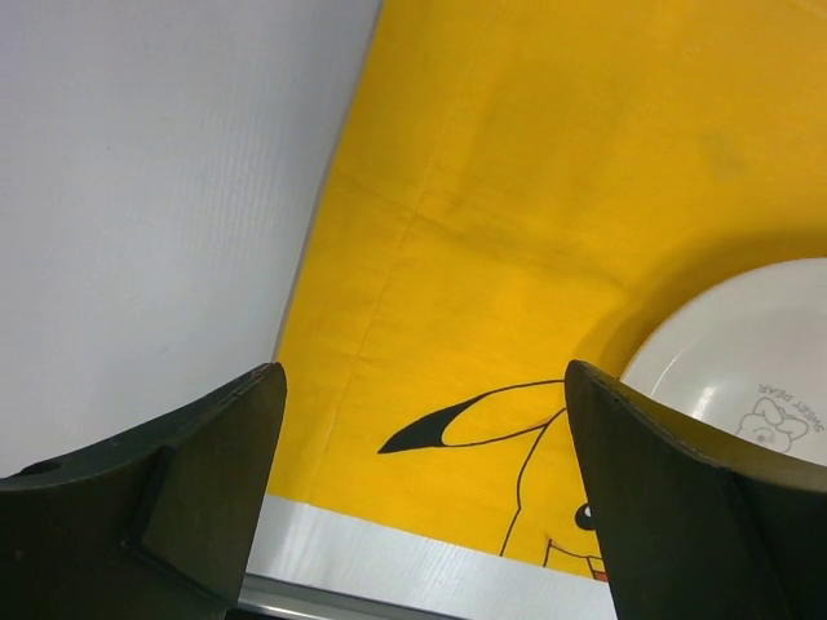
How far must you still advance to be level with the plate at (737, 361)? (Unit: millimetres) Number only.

78

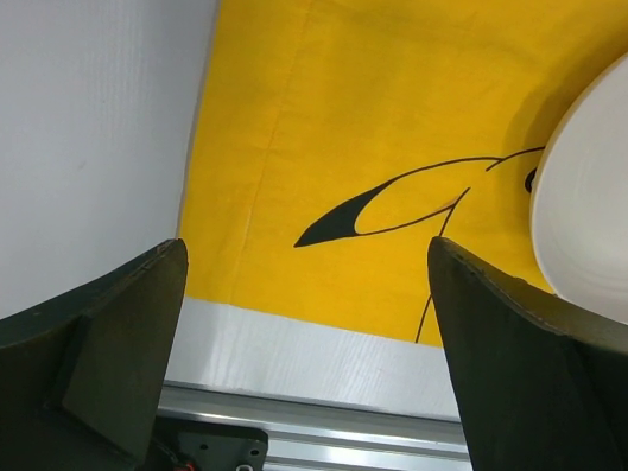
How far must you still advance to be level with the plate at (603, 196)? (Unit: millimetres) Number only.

101

